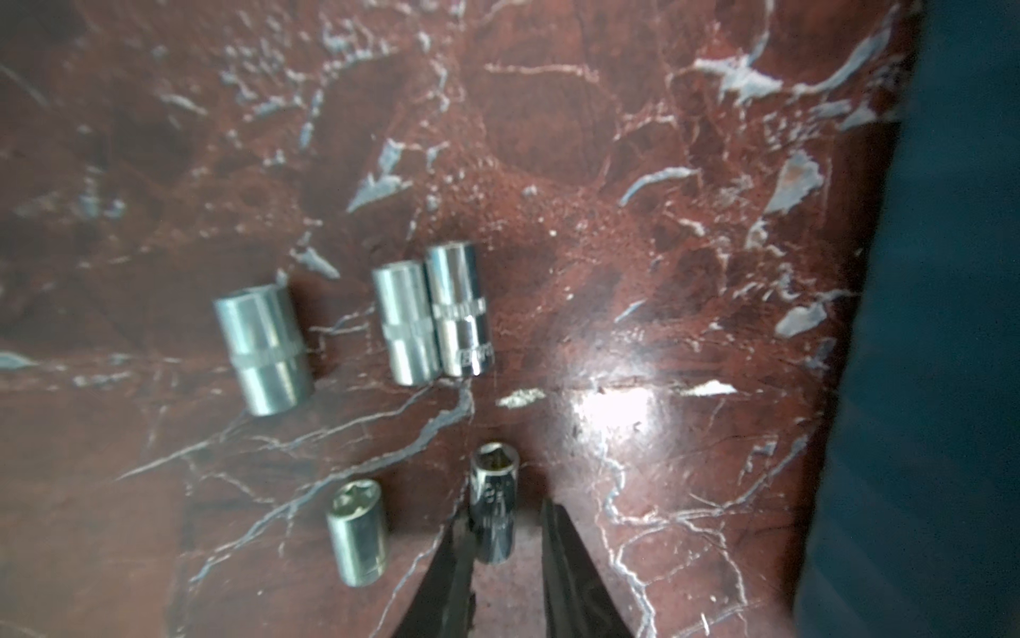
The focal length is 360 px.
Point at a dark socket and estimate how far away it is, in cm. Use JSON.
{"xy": [493, 508], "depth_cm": 8.7}
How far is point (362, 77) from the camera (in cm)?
7.0
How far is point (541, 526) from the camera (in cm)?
9.3
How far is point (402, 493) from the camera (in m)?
0.10
